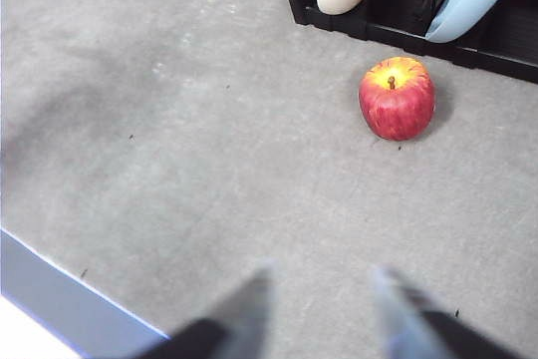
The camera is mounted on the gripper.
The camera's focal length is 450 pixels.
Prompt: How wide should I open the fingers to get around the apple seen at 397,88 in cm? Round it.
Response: 7

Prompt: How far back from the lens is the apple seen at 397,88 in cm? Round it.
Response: 40

